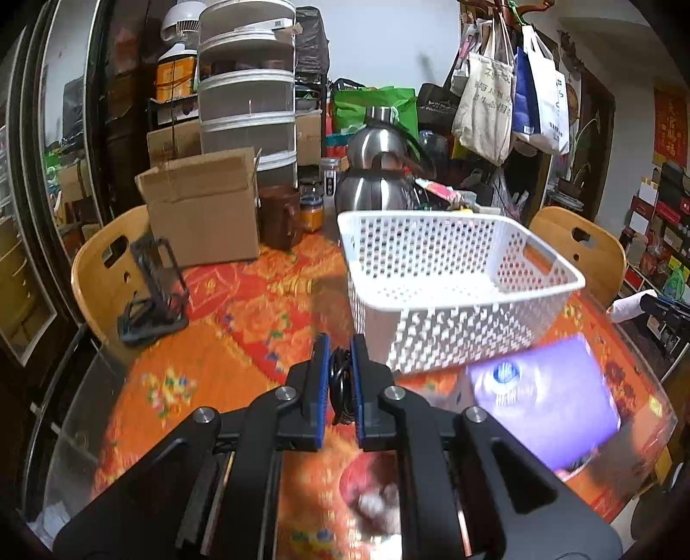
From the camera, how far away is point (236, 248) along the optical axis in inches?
18.43

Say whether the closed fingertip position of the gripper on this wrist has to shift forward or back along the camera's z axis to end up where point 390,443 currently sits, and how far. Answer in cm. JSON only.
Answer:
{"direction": "back", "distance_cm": 7.0}

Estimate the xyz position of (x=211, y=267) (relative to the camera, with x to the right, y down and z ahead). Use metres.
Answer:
(-0.240, -0.010, 0.469)

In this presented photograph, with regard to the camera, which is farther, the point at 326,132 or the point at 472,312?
the point at 326,132

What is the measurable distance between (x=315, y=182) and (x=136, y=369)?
0.524 m

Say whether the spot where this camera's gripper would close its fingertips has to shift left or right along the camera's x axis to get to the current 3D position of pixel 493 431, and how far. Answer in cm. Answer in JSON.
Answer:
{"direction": "right", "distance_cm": 4.1}

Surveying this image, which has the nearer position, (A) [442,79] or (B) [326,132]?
(B) [326,132]

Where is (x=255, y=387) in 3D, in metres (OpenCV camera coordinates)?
(-0.090, 0.127, 0.266)

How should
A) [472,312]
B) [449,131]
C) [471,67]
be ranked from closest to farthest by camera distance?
1. [472,312]
2. [471,67]
3. [449,131]

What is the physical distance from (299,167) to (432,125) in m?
0.676

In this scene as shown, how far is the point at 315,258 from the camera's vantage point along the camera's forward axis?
497 millimetres

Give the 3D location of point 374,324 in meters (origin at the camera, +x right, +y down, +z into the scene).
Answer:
(0.032, 0.044, 0.221)

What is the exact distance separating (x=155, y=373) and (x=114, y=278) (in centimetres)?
30.2

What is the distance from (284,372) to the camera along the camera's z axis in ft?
0.936

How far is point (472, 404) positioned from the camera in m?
0.140

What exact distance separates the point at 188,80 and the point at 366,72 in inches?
34.81

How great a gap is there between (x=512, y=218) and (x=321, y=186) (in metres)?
0.741

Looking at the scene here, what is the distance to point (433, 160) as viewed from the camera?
3.649 ft

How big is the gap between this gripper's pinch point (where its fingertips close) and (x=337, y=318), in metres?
0.234

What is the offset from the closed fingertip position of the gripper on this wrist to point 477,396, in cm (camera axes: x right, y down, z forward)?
(8.9, 4.3, 0.7)

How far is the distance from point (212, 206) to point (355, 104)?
0.878 metres

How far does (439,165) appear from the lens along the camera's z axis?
111.8 cm

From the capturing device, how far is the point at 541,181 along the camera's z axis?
63.50 inches

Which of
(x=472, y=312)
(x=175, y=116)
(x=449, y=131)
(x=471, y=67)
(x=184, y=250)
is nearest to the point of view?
(x=472, y=312)

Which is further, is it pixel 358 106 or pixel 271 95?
pixel 358 106

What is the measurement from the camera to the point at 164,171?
0.354 meters

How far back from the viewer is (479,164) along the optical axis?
0.926 m
